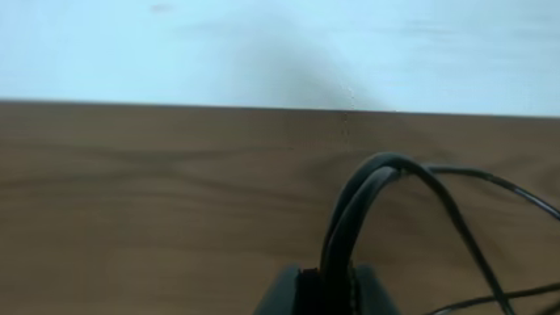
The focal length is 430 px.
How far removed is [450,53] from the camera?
47.8cm

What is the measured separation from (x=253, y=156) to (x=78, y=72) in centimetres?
26.1

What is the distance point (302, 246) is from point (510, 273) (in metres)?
0.231

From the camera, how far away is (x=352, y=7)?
0.445 m

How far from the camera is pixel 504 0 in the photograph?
41.1cm

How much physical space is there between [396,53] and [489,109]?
0.551 feet

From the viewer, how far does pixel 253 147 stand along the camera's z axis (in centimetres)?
57.0

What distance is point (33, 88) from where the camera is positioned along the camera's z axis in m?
0.636

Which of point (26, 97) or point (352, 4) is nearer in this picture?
point (352, 4)

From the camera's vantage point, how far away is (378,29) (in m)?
0.464

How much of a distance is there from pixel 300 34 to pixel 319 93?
100 mm

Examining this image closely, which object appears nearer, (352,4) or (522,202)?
(352,4)

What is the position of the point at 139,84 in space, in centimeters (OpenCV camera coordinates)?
(-18.8, -9.9, 59.6)

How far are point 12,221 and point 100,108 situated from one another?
0.596 feet

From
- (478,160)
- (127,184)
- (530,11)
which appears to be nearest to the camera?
(530,11)

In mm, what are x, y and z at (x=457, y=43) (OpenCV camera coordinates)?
(203, -130, 464)

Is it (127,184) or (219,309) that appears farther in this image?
(127,184)

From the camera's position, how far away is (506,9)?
0.419 metres

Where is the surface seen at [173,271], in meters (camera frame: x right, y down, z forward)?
(-0.115, 0.124, 0.492)

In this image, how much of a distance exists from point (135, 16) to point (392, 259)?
1.312 feet

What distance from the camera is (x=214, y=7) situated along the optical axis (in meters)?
0.472

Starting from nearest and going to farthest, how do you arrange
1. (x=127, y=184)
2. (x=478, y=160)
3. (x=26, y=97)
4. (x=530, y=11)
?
1. (x=530, y=11)
2. (x=478, y=160)
3. (x=127, y=184)
4. (x=26, y=97)

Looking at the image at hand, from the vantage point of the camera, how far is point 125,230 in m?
0.527
